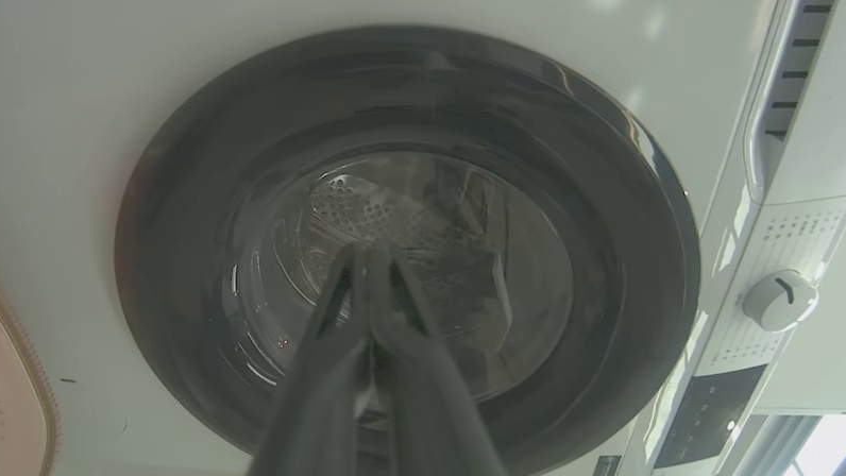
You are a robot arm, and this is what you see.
Assess: is the white knob too wide for a finger spread of 0.04 m? Answer yes or no.
Yes.
Would a person carrying the washing machine at pixel (564, 92) over to the white knob have to move it toward the right or the left side of the photo?
right
Take the washing machine at pixel (564, 92) as the reference point: in the frame, is the white knob up or down from it?
down
